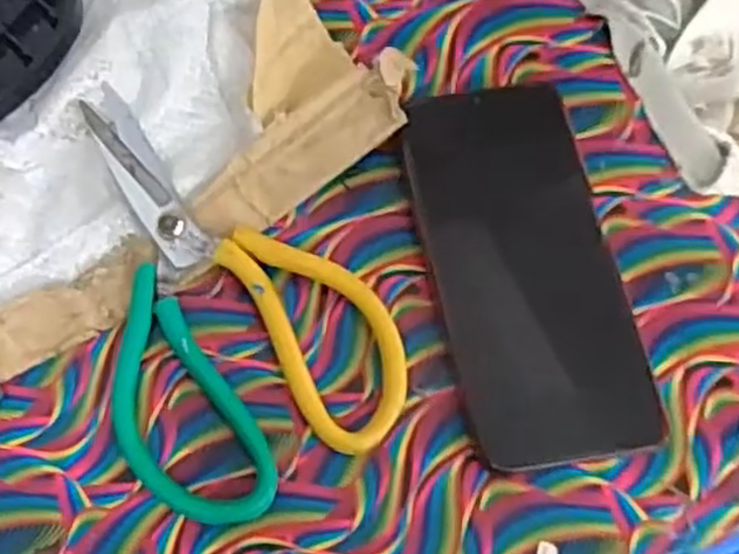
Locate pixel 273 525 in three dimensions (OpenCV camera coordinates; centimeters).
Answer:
(-4.0, 9.8, 32.6)

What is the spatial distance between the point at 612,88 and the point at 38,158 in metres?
0.267

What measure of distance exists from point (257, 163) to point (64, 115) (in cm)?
9.1

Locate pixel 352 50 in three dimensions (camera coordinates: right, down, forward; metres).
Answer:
(-0.010, -0.108, 0.393)

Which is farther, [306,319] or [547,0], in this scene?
[547,0]

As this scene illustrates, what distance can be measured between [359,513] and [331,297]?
0.089 metres

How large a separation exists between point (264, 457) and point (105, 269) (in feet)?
0.341

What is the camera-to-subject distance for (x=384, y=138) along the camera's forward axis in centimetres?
36.1

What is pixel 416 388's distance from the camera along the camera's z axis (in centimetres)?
35.6

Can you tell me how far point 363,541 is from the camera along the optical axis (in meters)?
0.332

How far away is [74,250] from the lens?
0.337 meters

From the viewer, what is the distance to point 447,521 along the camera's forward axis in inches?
13.32

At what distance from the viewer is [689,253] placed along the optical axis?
1.281 feet

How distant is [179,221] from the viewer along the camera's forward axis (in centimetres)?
33.9

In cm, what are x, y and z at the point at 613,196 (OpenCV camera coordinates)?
(10.4, -3.6, 39.1)

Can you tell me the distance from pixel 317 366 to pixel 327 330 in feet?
0.054

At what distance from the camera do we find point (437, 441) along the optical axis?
0.347 meters

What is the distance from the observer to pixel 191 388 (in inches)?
13.24

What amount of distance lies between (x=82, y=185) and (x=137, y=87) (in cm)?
5.2
